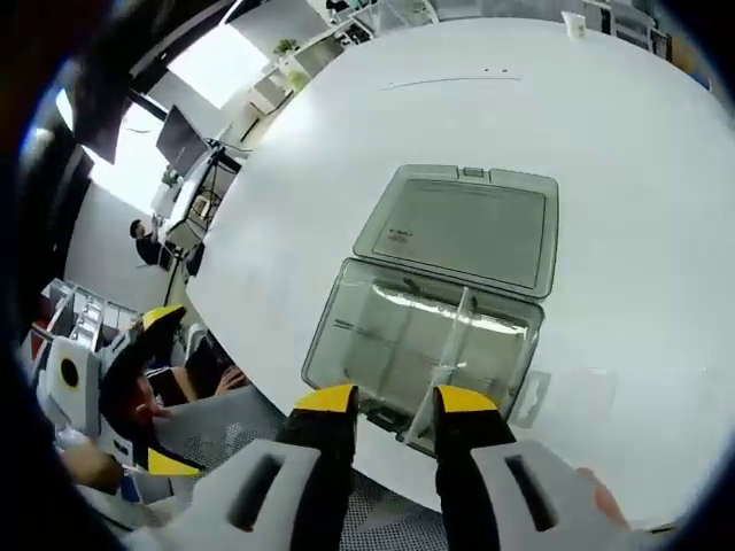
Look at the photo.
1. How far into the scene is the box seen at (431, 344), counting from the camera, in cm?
Relative to the camera, the box seen at (431, 344) sits at a depth of 19.7 cm.
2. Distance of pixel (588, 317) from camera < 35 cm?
yep
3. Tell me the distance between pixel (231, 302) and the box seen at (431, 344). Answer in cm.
A string stretched from pixel (231, 302) to the box seen at (431, 344) would measure 35.9 cm.
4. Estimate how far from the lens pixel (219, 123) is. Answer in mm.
In this image, the depth of pixel (219, 123) is roughly 2872 mm.
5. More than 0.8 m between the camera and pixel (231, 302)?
nope
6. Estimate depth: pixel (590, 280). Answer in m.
The camera is separated from pixel (590, 280) by 0.148 m.
